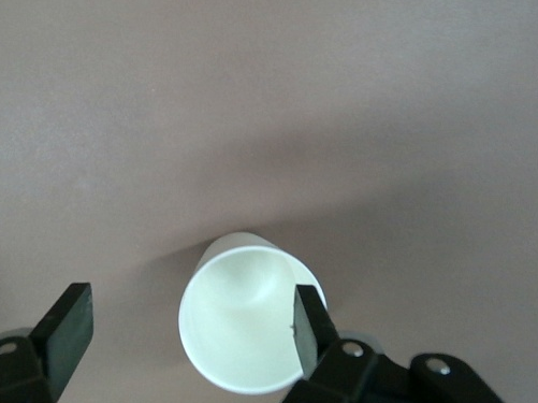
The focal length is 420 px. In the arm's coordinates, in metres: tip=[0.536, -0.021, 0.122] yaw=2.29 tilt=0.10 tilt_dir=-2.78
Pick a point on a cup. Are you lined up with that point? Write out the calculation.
Cup: at (237, 301)
Going straight down, the gripper lands at: (194, 276)
Error right in the picture ~ 0.028 m
Error up in the picture ~ -0.039 m
Picture right, in the arm's axes = (cos(yaw), sin(yaw)) = (cos(2.29), sin(2.29)) = (-0.659, 0.752)
Picture up, in the arm's axes = (-sin(yaw), cos(yaw)) = (-0.752, -0.659)
Move = error right * picture right + error up * picture up = 0.028 * (-0.659, 0.752) + (-0.039) * (-0.752, -0.659) = (0.011, 0.047) m
New position = tip + move = (0.536, -0.021) + (0.011, 0.047) = (0.547, 0.026) m
Length of the move = sqrt(0.011**2 + 0.047**2) = 0.048 m
Lined up (within 0.02 m)? 0.048 >= 0.02, so no
